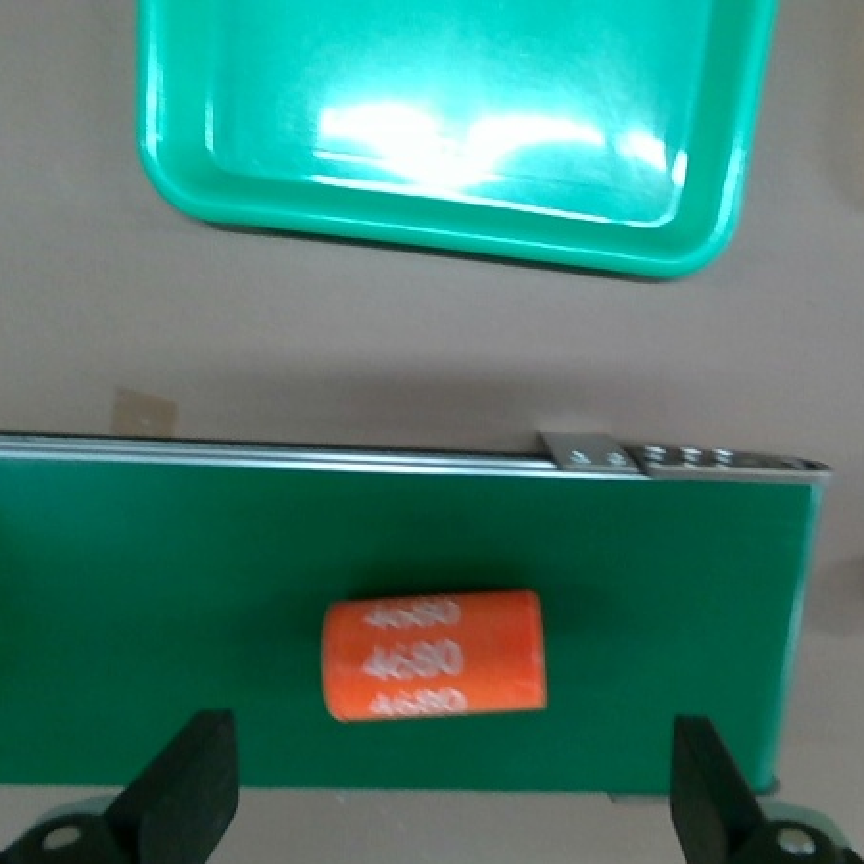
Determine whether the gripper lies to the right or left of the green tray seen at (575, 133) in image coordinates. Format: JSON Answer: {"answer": "left"}
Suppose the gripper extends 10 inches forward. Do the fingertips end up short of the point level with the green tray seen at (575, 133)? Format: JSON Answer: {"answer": false}
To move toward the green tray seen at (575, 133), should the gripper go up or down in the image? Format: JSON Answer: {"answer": "up"}
